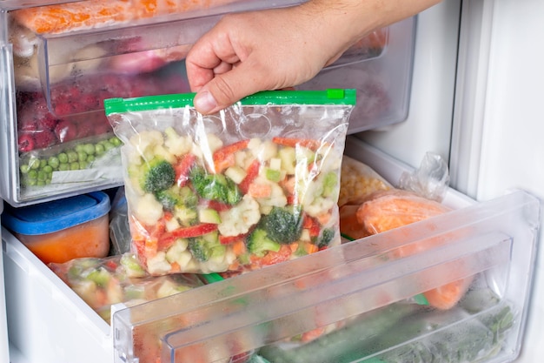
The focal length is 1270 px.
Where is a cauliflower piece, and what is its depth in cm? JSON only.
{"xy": [240, 217], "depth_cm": 133.3}
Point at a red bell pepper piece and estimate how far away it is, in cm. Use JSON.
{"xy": [184, 234], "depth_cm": 132.7}
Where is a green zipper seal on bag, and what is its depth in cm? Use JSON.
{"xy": [245, 101], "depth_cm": 134.1}
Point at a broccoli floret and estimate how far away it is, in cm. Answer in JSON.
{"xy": [215, 186], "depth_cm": 132.3}
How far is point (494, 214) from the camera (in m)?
1.407
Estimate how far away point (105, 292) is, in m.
1.352
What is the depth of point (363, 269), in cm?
130.5
